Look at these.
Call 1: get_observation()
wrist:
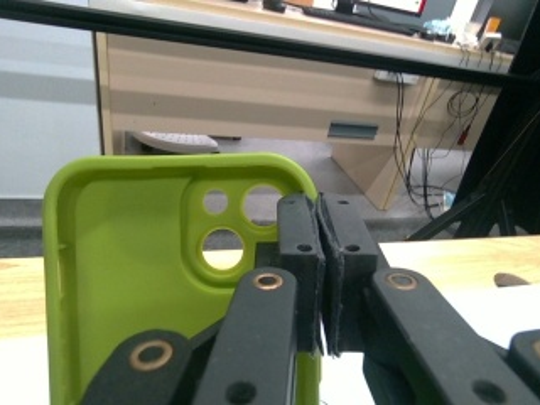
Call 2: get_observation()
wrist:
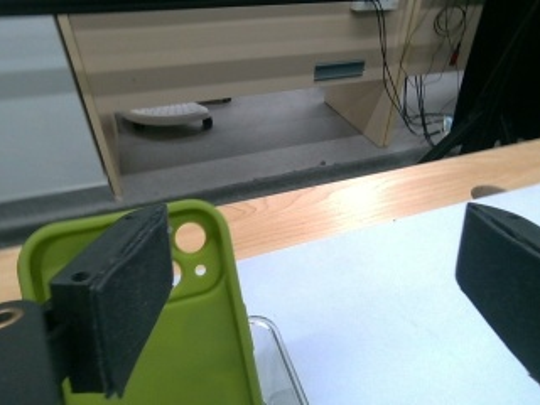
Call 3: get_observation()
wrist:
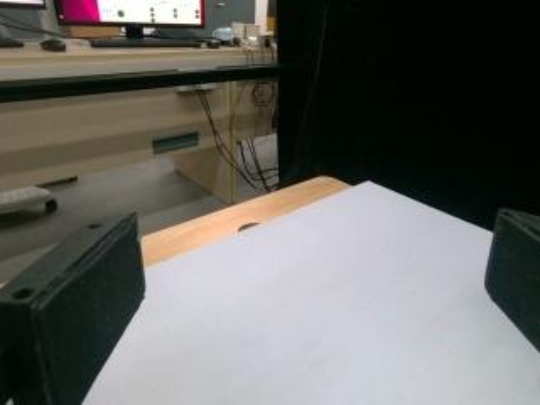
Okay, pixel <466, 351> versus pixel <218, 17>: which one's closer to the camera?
pixel <466, 351>
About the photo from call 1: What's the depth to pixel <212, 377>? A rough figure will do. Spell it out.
five centimetres
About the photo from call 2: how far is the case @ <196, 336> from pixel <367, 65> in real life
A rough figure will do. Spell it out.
one hundred forty-nine centimetres
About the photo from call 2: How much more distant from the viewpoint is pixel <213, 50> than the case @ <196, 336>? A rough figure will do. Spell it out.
one hundred eight centimetres
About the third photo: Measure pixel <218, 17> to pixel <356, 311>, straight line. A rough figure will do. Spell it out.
three hundred fifty-two centimetres
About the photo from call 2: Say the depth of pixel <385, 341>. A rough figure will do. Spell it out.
twenty-three centimetres
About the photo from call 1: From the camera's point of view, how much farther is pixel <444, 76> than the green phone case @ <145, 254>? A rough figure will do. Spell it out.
ninety-two centimetres
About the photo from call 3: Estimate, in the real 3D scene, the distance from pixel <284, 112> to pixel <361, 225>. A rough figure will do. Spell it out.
one hundred ten centimetres
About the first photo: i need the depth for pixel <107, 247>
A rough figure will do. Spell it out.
twelve centimetres
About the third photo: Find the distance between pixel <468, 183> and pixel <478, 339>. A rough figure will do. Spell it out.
one hundred five centimetres
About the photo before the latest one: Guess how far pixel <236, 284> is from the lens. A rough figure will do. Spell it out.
fifteen centimetres
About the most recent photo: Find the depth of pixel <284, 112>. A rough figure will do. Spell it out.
one hundred fifty-five centimetres
